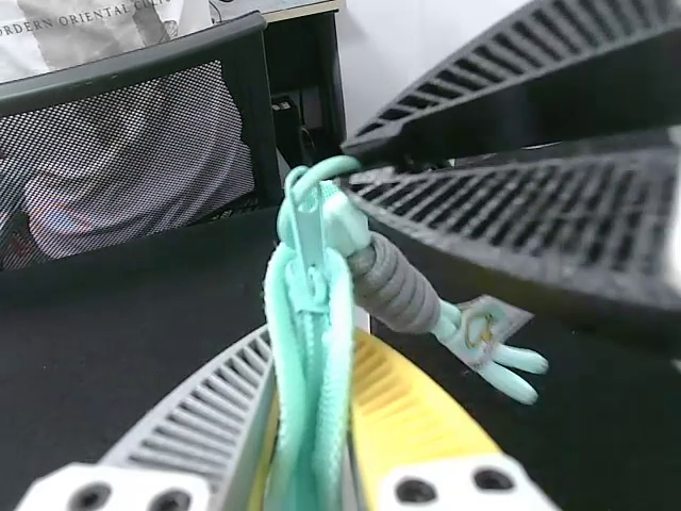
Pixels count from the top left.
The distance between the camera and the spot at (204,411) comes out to 8.8cm.
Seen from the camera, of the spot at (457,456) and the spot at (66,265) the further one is the spot at (66,265).
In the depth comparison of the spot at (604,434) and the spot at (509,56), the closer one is the spot at (509,56).
